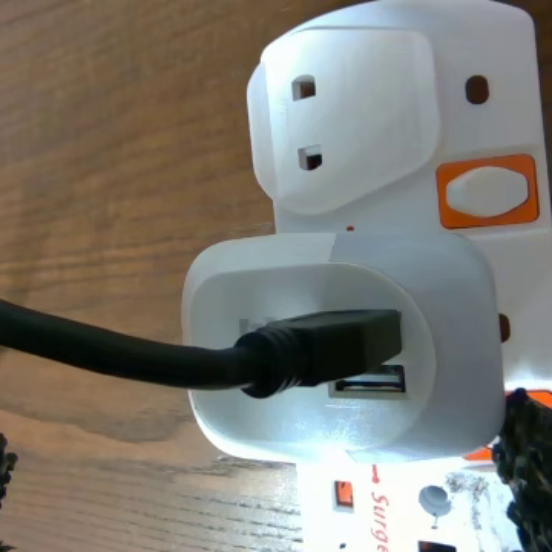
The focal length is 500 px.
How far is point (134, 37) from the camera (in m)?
0.187
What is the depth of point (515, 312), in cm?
11.3
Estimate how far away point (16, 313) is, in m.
0.053
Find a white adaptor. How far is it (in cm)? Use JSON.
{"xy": [394, 89], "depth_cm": 11.6}
